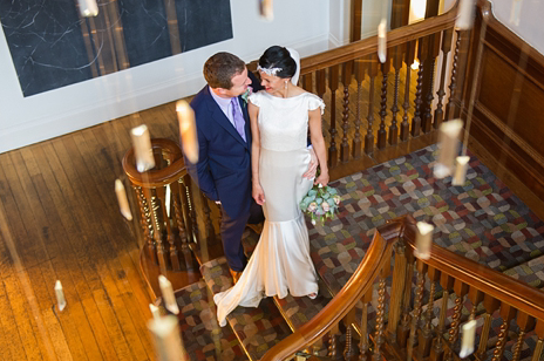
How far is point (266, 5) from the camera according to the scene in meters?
6.81

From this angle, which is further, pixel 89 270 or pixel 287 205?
pixel 89 270

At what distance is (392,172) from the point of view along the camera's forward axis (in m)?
4.94

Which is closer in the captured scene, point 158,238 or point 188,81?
point 158,238

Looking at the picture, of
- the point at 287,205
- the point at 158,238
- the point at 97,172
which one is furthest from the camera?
the point at 97,172

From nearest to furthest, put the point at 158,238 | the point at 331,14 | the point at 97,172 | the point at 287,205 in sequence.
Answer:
the point at 287,205 → the point at 158,238 → the point at 97,172 → the point at 331,14

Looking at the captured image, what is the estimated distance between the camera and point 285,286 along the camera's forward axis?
4.24m

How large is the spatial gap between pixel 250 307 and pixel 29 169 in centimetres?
264

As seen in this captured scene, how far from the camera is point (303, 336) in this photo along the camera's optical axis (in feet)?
10.9

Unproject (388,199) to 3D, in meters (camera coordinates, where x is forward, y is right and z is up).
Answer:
(4.74, 0.76, -0.13)

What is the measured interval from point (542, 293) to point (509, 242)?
152cm

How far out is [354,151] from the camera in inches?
196

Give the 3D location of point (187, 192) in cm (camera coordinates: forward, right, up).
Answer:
(457, -53, -8)

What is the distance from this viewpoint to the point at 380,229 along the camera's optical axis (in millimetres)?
3403

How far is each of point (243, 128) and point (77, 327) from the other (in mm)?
1924

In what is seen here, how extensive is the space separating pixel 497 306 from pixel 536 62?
71.8 inches

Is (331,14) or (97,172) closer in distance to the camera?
(97,172)

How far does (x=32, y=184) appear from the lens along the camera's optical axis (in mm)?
5938

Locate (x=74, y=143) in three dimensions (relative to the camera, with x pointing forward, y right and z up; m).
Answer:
(6.35, -1.71, 0.32)

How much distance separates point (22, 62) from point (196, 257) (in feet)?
7.91

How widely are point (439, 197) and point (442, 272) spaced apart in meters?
1.47

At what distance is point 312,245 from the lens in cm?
449

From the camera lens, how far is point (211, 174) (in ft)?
13.1
